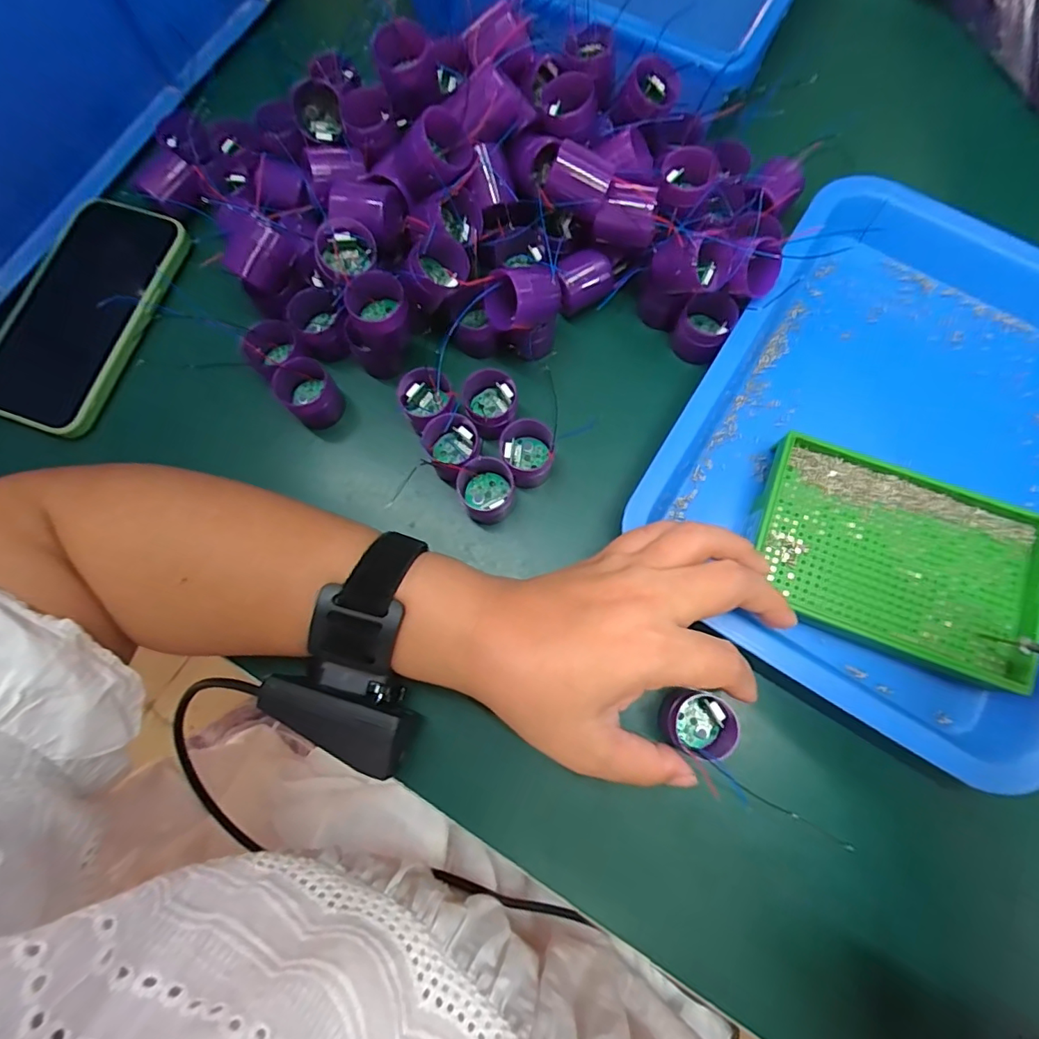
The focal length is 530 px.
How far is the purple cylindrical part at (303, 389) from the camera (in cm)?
29.5
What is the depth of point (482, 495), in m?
0.268
